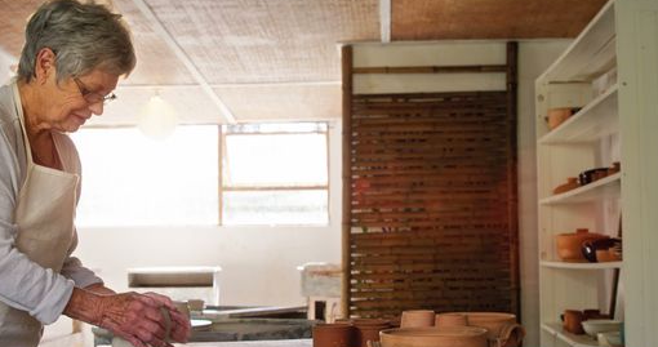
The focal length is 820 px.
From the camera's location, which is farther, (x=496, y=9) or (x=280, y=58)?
(x=280, y=58)

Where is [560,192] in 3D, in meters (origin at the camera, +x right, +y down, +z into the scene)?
(1.32, 0.11, 4.74)

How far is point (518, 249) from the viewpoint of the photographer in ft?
17.4

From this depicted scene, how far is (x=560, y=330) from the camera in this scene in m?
4.52

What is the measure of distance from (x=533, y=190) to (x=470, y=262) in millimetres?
642

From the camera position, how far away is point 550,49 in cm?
547

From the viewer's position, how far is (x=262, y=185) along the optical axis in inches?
361

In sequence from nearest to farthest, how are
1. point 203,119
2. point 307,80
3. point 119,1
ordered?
point 119,1 → point 307,80 → point 203,119

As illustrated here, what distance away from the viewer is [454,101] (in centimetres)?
540

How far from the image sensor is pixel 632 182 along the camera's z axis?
3327 millimetres

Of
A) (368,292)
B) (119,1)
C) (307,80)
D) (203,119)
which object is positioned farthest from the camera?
(203,119)

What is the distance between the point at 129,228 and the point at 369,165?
4.59 metres

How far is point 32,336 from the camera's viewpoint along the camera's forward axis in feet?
6.80

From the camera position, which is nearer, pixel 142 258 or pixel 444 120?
pixel 444 120

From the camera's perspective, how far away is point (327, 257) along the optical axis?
9068mm

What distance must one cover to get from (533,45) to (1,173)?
4.25 metres

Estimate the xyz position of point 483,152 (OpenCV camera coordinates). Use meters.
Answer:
(0.99, -0.13, 5.35)

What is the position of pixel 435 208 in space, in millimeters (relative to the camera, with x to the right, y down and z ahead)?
(683, 224, 5326)

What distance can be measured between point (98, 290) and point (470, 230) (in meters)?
3.45

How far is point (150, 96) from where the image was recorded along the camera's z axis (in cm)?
699

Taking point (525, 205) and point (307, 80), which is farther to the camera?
point (307, 80)

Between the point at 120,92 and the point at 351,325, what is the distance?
5206mm

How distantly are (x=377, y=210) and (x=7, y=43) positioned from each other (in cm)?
260
